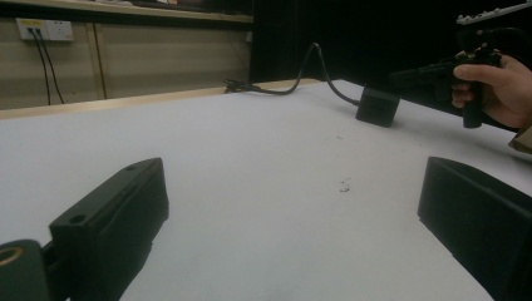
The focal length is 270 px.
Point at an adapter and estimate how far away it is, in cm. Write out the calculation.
Pixel: (378, 107)
Edges: (360, 103), (394, 112)
Apparent size = sqrt((394 - 360)**2 + (112 - 103)**2) = 35 px
True size ~ 5.5 cm
Distance from the camera = focal length * true size / apparent size = 270 * 5.5 / 35 = 42.4 cm
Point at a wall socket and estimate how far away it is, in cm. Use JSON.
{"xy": [43, 30], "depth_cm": 107.6}
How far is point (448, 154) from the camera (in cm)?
37.9
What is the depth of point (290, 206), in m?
0.243
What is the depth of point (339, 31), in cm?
100.2
